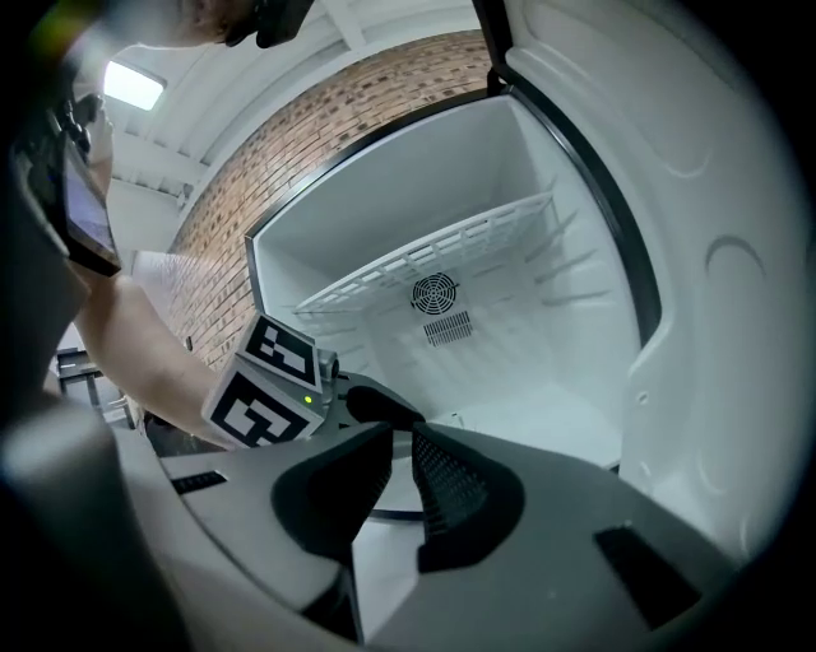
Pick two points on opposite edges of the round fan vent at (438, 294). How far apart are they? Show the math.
True size ≈ 8.2 cm
Edge pixels: (412, 294), (455, 294)
Size in the image = 455 - 412 = 43 px
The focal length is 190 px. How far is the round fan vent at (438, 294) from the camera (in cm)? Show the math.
Distance = focal length * true size / size in the image = 190 * 8.2 / 43 = 36.2 cm
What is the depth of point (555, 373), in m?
0.287
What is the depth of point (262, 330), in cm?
12.1
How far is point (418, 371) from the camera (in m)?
0.388
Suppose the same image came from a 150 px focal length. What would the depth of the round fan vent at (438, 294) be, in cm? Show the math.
Distance = focal length * true size / size in the image = 150 * 8.2 / 43 = 28.6 cm
